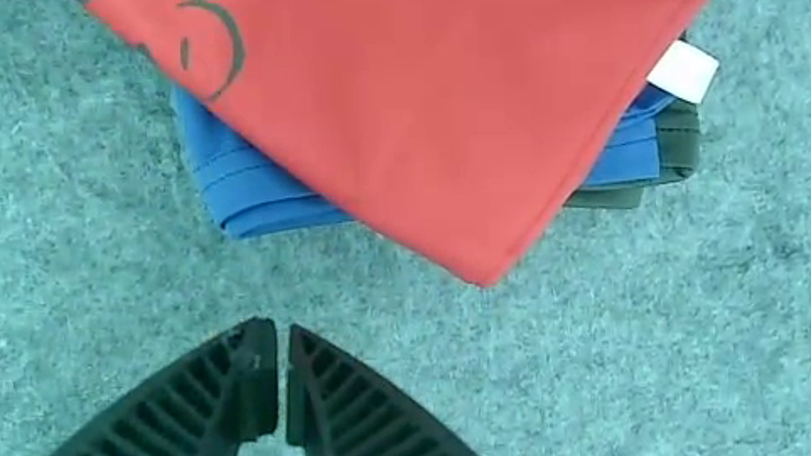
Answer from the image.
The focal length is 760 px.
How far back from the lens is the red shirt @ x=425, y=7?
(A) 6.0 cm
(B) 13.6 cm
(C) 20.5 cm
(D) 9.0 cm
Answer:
C
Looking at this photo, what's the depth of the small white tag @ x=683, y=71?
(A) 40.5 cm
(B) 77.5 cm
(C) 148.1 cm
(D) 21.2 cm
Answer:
D
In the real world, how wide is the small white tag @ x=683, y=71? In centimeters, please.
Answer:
1.7 cm
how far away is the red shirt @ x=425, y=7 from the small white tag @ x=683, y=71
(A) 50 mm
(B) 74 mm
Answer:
B
